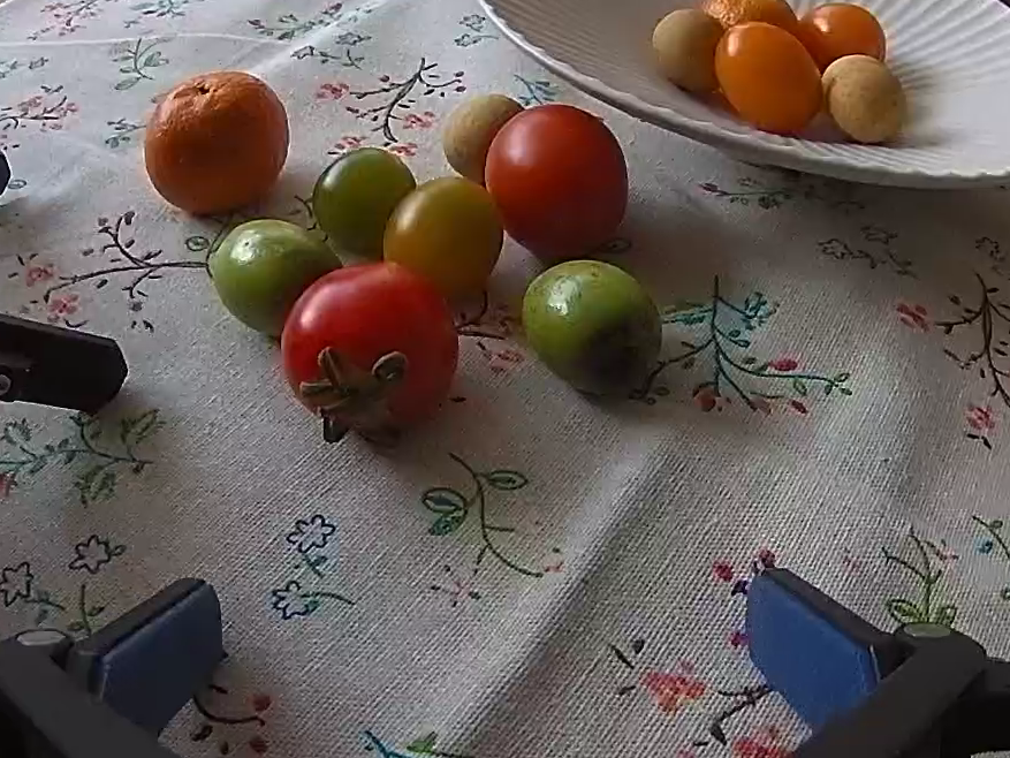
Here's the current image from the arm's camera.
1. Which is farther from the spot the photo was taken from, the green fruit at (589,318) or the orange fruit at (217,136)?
the orange fruit
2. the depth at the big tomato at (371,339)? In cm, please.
about 16.1 cm
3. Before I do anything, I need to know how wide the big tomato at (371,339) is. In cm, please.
about 3.4 cm
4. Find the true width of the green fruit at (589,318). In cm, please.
about 2.9 cm
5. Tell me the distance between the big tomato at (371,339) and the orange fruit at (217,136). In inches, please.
about 3.6 in
